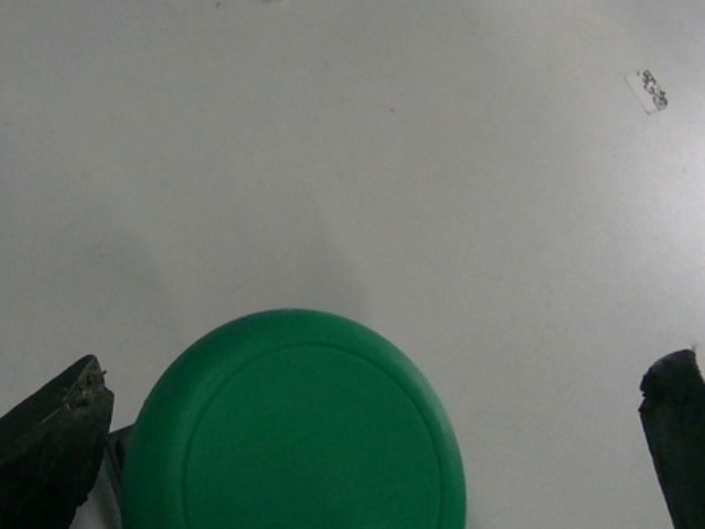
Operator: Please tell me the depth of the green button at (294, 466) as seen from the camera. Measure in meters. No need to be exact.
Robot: 0.08 m
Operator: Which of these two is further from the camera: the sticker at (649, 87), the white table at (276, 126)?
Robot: the sticker
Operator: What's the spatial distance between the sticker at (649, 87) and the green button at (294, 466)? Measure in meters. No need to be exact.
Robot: 0.26 m
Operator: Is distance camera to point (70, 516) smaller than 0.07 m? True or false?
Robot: false
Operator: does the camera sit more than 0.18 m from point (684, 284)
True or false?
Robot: true
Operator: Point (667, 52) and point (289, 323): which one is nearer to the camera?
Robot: point (289, 323)
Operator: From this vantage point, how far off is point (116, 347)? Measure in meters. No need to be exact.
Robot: 0.14 m
